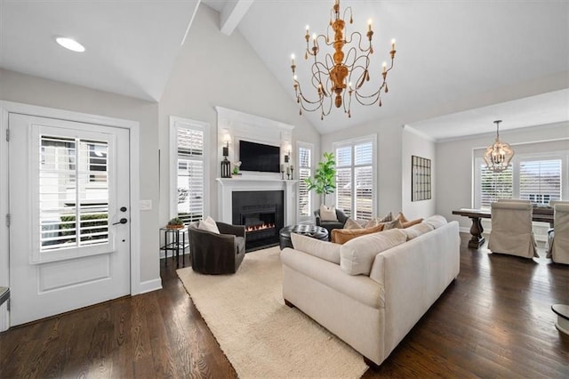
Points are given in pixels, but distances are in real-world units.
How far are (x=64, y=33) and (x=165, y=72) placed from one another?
74 centimetres

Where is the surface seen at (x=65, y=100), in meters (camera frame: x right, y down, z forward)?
(-2.29, -0.93, 2.30)

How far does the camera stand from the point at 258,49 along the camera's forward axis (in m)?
5.41

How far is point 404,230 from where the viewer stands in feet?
7.32

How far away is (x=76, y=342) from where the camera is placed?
6.30ft

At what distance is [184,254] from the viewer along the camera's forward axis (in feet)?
13.5

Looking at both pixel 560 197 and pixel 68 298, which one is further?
pixel 560 197

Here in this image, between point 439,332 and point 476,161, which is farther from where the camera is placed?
point 476,161

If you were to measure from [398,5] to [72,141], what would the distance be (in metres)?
4.78

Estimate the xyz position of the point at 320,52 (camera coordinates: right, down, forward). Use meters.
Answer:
(0.77, -2.93, 4.73)

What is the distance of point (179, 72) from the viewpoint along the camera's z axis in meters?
4.37

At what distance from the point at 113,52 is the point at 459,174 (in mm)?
8164

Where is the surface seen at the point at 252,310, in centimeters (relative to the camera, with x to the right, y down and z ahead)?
(-34, 130, 237)

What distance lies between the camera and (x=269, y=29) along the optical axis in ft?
16.0

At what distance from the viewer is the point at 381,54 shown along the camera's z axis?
4184 mm

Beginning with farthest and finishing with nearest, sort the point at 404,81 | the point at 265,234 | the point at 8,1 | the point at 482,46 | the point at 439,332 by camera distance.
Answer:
the point at 265,234 → the point at 404,81 → the point at 482,46 → the point at 439,332 → the point at 8,1

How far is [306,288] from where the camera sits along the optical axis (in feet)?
7.06

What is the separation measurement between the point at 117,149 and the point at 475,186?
8.39 meters

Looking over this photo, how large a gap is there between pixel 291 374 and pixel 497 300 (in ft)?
8.61

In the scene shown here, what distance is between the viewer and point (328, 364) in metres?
1.65

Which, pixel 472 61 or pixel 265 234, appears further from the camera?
pixel 265 234

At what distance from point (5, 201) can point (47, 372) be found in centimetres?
157

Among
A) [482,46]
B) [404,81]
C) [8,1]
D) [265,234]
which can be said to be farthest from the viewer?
[265,234]
